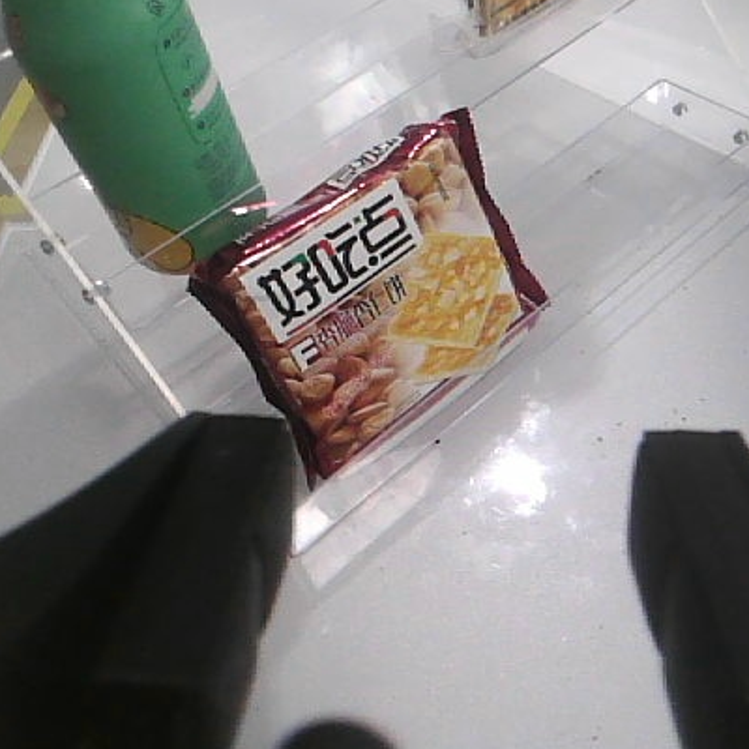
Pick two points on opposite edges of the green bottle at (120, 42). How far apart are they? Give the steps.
Physical size ≈ 6.3 cm
Edges: (34, 86), (188, 9)
Apparent size = √((188 − 34)² + (86 − 9)²) = 172 px
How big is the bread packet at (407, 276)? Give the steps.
Physical size ≈ 13.6 cm
Edges: (255, 373), (502, 217)
Apparent size = √((502 − 255)² + (373 − 217)²) = 292 px
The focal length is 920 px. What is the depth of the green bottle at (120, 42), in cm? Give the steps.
Depth = focal length × physical size ÷ apparent size = 920 × 6.3 ÷ 172 = 33.7 cm
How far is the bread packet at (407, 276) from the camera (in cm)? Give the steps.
Depth = focal length × physical size ÷ apparent size = 920 × 13.6 ÷ 292 = 42.8 cm
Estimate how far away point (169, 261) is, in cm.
39.6
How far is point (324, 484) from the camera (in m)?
0.43
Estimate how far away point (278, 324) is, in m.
0.38
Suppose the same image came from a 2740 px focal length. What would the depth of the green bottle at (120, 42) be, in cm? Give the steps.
Depth = focal length × physical size ÷ apparent size = 2740 × 6.3 ÷ 172 = 100.4 cm
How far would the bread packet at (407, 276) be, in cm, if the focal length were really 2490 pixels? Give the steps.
Depth = focal length × physical size ÷ apparent size = 2490 × 13.6 ÷ 292 = 116.0 cm
